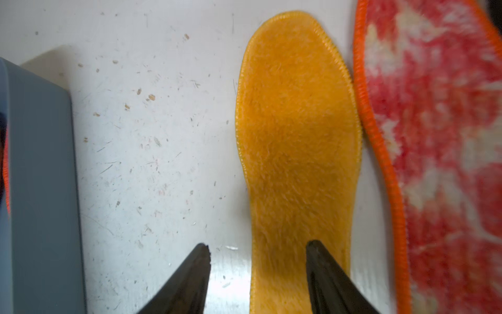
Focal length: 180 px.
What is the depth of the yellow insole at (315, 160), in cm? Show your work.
True size ≈ 7.3 cm
Edges: (242, 166), (360, 157)
Size in pixels = √((360 - 242)² + (166 - 157)²) = 118 px
Distance = focal length × true size / size in pixels = 180 × 7.3 / 118 = 11.1 cm
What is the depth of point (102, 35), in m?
0.167
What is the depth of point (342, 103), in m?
0.109
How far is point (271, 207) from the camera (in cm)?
11.2
